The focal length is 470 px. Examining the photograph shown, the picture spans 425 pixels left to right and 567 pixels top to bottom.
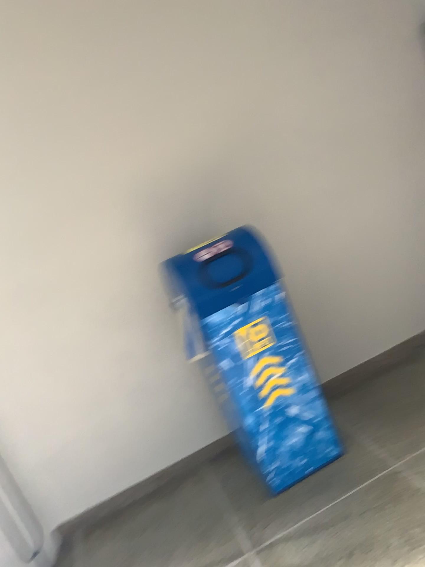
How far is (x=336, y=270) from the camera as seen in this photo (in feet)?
8.31

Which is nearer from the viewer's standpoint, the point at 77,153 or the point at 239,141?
the point at 77,153

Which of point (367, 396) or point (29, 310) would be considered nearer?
point (29, 310)

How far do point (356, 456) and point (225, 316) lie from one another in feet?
2.82

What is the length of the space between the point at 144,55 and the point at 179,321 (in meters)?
1.22

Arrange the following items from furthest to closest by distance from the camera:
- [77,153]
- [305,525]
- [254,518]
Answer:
[77,153]
[254,518]
[305,525]

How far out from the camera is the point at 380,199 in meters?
2.56

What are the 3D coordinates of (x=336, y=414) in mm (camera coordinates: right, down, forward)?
(615, 660, 2363)

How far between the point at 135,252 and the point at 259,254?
641 millimetres

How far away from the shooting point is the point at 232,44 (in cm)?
223

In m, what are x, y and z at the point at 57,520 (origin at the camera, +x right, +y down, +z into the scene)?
(-0.75, 1.15, 2.28)

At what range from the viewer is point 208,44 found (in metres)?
2.19

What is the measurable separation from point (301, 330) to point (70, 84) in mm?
1621

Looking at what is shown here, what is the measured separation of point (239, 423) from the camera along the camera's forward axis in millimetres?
1954

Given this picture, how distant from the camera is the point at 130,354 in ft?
7.49

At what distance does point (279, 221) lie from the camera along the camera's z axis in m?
2.41

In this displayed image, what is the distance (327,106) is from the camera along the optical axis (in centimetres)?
239

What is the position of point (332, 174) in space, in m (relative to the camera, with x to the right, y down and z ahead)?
(0.62, -0.55, 2.45)

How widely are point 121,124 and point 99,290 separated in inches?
30.0

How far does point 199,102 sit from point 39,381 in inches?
58.7

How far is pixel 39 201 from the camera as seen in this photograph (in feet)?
6.84

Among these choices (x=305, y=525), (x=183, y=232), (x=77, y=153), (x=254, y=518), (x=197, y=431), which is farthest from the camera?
(x=197, y=431)

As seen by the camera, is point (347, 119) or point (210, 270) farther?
point (347, 119)
